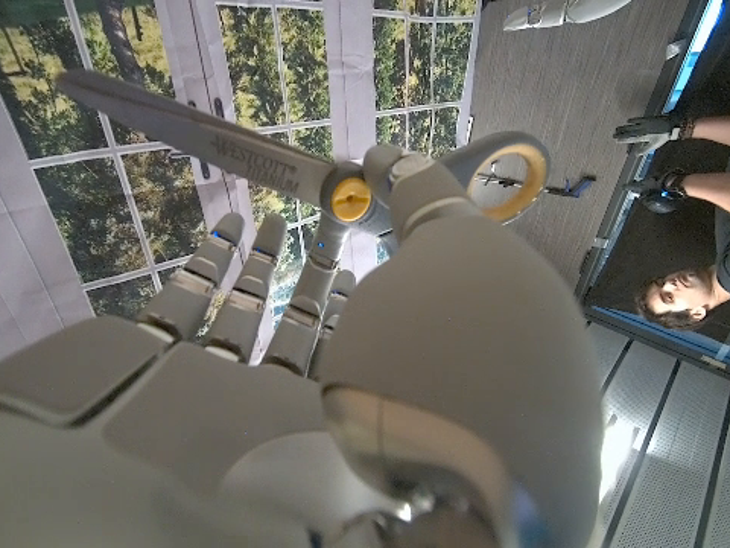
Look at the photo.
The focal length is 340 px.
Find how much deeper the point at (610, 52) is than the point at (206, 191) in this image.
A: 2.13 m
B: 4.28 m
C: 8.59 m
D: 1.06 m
D
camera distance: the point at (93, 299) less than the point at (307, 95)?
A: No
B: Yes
B
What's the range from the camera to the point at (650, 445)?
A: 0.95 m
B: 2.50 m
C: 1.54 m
C
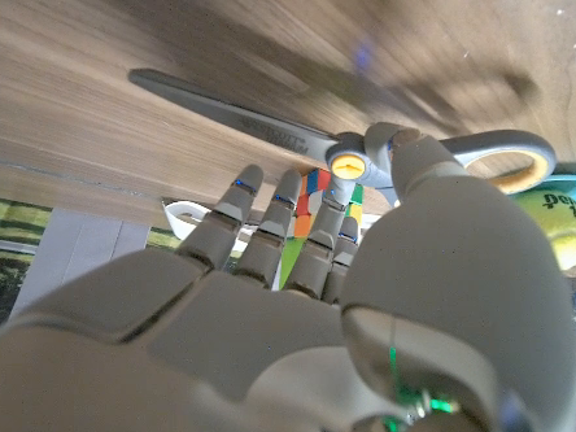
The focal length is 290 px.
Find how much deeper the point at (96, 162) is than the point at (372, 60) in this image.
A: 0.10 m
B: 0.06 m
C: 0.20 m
C
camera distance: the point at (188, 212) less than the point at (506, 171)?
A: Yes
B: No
B
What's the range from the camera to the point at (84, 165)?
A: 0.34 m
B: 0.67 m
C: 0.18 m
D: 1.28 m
A
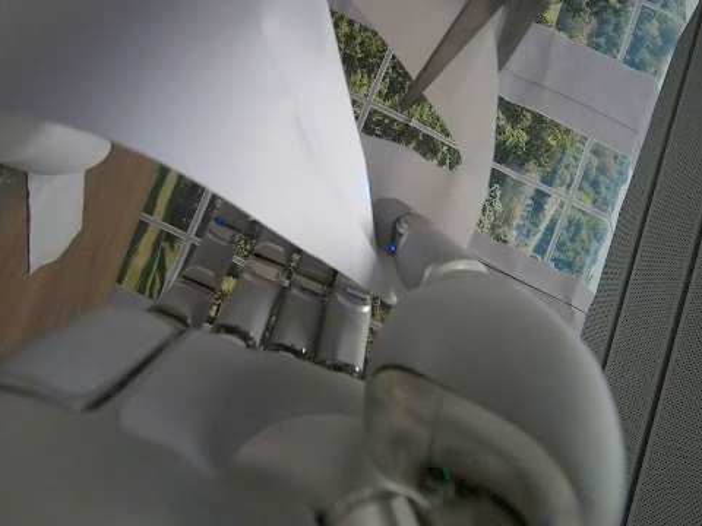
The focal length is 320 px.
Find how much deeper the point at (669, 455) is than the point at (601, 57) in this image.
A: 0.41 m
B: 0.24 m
A
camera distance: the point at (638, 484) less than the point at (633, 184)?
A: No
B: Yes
B
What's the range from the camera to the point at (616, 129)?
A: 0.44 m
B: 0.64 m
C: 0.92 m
B
